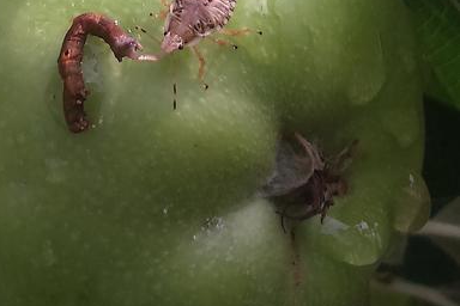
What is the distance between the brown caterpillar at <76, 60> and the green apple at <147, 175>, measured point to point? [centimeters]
1.4 cm

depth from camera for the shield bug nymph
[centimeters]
17.5 cm

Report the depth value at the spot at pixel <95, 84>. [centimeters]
17.9 cm

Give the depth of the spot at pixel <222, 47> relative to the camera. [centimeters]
18.1 cm

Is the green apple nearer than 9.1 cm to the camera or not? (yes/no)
no

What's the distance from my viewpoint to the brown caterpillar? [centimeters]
17.5 cm

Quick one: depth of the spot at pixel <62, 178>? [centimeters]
17.9 cm

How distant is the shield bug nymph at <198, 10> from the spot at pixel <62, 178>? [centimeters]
2.2 cm

